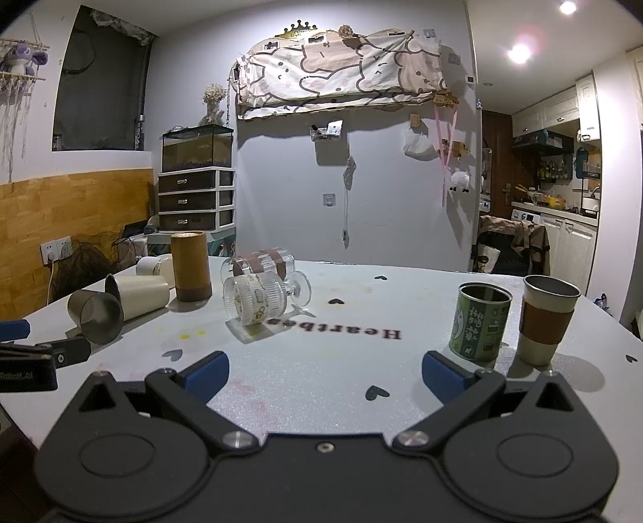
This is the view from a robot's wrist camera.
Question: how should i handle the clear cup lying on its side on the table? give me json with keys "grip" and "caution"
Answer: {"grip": "hold it gently around the body", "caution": "don't squeeze hard, and stop it rolling into the other cups"}

Question: Which of the spot at pixel (453, 140) or the brown-sleeved cup at (545, 318) is the shorter distance from the camera? Answer in a sentence.
Answer: Weighing the spot at pixel (453, 140) against the brown-sleeved cup at (545, 318) for camera distance, the nearer is the brown-sleeved cup at (545, 318).

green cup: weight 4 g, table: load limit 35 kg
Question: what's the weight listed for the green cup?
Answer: the green cup is listed at 4 g.

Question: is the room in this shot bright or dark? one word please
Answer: bright

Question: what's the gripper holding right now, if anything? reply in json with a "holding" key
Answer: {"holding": null}

Question: If I'm looking through this camera, how far away is the green cup at (480, 322), in metres? Answer in a sentence.
Answer: The green cup at (480, 322) appears at a camera distance of 0.317m.

Question: dist the spot at pixel (205, 297) to the green cup at (480, 322), in metres? Answer in a sentence.
Answer: In the real scene, the spot at pixel (205, 297) and the green cup at (480, 322) are separated by 0.449m, point to point.

